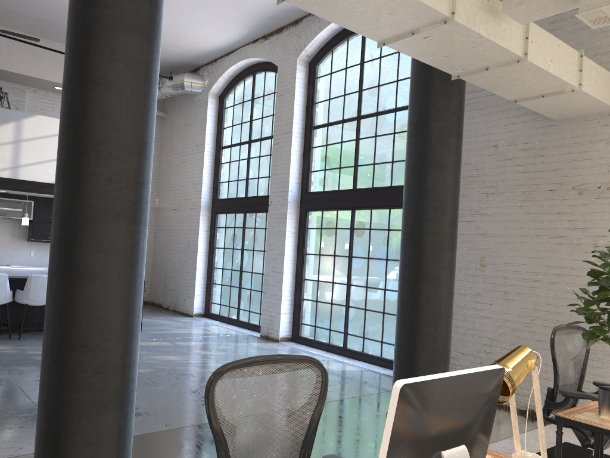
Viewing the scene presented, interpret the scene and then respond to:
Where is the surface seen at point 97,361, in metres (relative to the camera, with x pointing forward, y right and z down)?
(2.87, -1.13, 0.67)

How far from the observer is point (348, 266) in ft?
26.2

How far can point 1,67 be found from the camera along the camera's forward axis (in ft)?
32.9

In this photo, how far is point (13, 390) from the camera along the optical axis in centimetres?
510

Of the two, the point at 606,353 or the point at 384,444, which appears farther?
the point at 606,353

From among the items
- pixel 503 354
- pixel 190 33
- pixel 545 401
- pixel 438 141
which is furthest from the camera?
pixel 190 33

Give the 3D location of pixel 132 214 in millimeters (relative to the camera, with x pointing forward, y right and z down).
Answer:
(2988, -976, -129)

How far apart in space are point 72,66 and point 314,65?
6.44m

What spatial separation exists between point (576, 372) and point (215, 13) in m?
7.74

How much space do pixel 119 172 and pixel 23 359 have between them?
15.0ft

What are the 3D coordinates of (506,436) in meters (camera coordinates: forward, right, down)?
(4.68, 1.78, 1.76)

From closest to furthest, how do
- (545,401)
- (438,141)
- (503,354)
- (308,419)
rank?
(308,419)
(545,401)
(438,141)
(503,354)

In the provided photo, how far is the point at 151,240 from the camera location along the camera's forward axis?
42.2 ft

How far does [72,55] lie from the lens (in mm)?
2930

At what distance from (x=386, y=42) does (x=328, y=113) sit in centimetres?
500

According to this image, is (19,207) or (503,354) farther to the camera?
(19,207)

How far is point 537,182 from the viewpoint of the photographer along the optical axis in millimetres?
5490

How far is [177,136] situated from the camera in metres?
12.2

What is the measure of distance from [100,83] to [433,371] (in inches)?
142

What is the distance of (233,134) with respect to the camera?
10.9 m

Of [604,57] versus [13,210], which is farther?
[13,210]

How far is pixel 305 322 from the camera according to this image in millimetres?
8731

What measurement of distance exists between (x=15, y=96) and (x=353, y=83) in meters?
7.27
